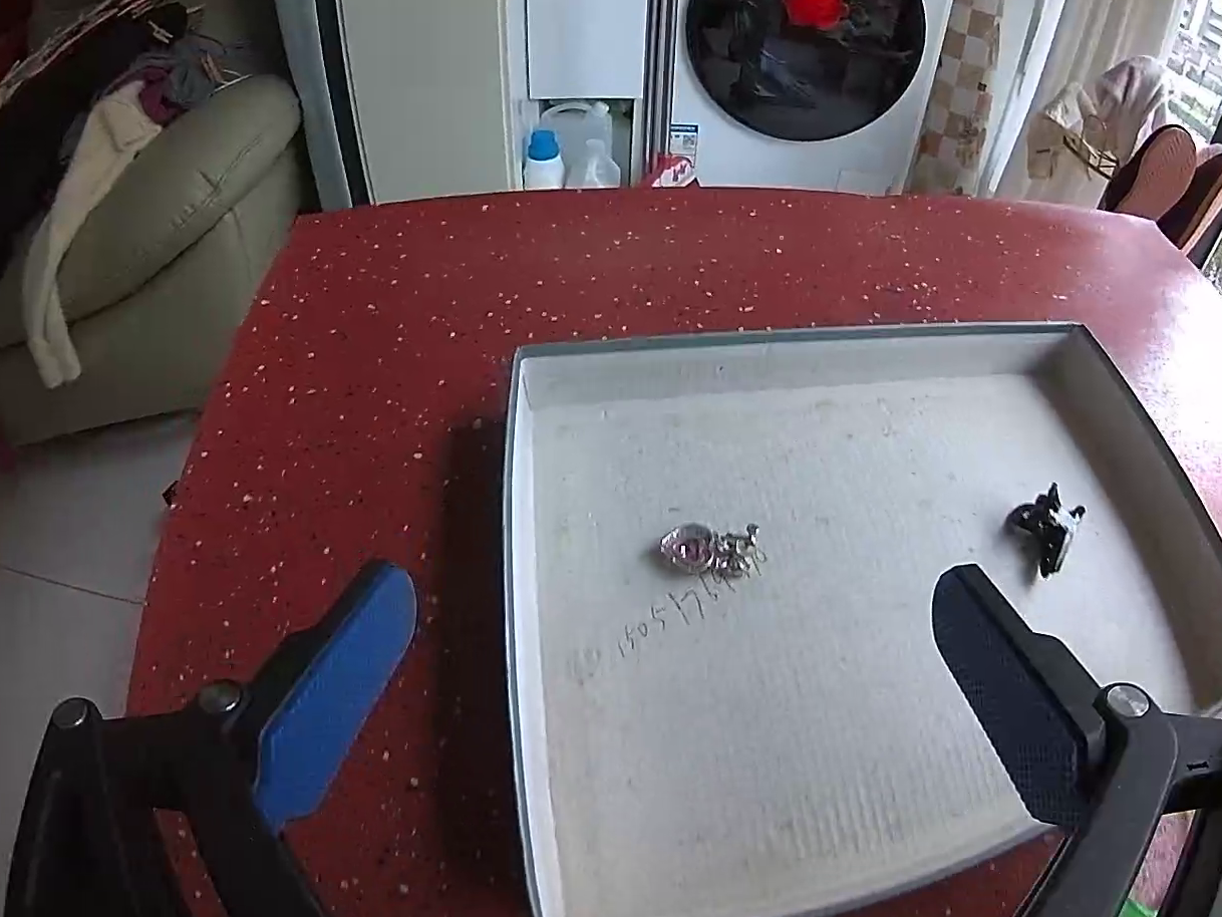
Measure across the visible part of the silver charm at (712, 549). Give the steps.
Actual size ≈ 3.8 cm
Edges: (659, 548), (761, 550)
Size in pixels = sqrt((761 - 659)^2 + (550 - 548)^2) = 102 px
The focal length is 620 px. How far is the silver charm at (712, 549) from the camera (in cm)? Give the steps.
Depth = focal length * actual size / size in pixels = 620 * 3.8 / 102 = 23.1 cm
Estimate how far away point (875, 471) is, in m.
0.251
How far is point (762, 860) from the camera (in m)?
0.147
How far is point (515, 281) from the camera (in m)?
0.331
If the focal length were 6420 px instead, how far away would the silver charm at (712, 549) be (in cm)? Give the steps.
Depth = focal length * actual size / size in pixels = 6420 * 3.8 / 102 = 239.2 cm
